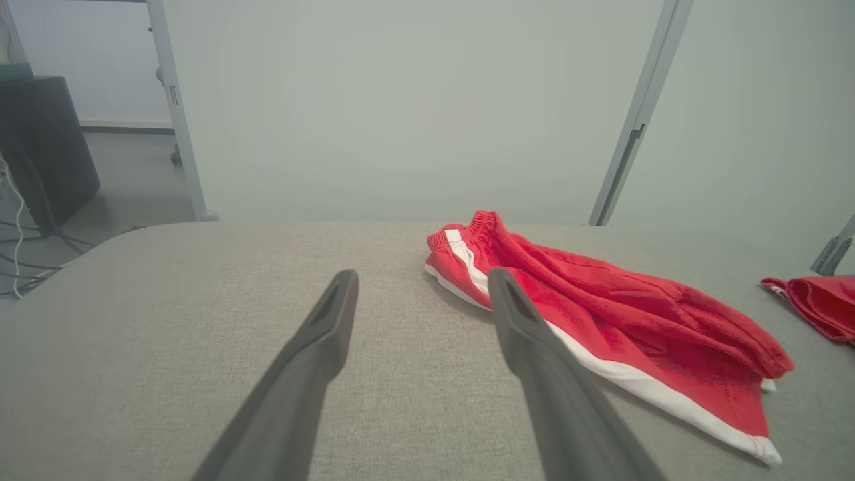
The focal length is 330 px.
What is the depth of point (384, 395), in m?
0.225
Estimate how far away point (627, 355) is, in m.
0.246
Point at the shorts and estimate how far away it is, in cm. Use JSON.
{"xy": [602, 314], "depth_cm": 27.2}
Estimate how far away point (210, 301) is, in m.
0.292
